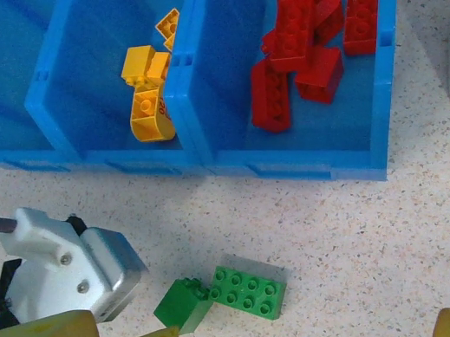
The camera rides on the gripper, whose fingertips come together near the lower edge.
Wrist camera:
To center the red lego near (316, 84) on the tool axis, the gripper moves 4.9 centimeters right and 3.2 centimeters up.
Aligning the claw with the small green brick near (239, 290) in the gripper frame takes 2.0 centimeters left and 12.9 centimeters down.
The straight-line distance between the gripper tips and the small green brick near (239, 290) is 20.8 centimeters.
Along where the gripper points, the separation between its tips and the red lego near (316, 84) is 25.0 centimeters.
